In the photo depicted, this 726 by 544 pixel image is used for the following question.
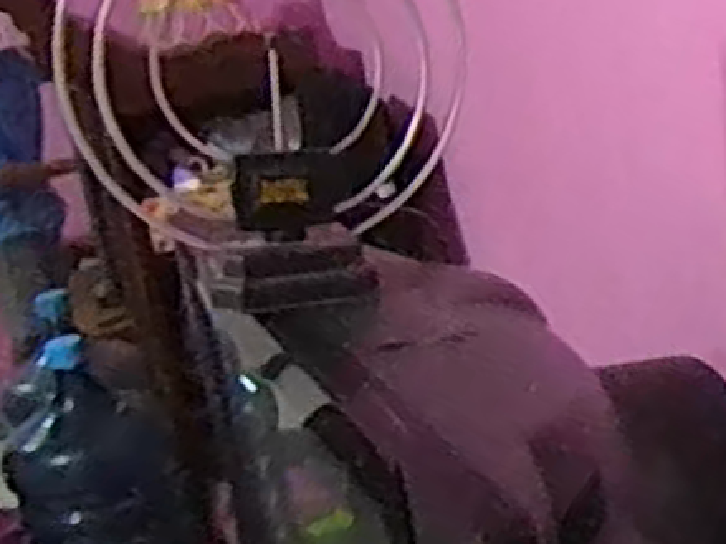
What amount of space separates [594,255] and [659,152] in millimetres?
182

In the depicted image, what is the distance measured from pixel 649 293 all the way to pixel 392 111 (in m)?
0.661

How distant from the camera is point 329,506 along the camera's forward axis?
6.126 feet

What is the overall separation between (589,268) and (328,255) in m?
0.655

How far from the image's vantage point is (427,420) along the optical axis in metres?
0.910

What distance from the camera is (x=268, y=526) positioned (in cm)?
192.6

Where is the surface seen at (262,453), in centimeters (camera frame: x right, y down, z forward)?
(-13.6, 25.5, 177.5)

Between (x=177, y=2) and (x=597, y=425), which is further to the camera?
(x=177, y=2)

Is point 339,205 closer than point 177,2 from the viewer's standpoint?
Yes

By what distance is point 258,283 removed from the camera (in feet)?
3.153

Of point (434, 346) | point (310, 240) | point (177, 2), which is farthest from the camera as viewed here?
point (177, 2)

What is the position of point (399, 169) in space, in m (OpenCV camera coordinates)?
(0.031, -0.086, 1.005)

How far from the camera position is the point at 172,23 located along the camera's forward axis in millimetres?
1919

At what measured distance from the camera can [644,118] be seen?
1462 millimetres

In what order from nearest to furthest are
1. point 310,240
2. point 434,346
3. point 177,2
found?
point 434,346
point 310,240
point 177,2

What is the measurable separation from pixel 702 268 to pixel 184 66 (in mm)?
981

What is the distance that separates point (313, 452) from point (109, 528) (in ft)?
1.534

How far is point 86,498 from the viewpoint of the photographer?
7.042 feet

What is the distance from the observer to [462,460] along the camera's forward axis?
3.073ft

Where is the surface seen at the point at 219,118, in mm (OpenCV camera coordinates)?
(-252, -279, 2234)

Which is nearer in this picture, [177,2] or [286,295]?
[286,295]

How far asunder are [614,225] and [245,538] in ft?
2.831

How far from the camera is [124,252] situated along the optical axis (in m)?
2.248
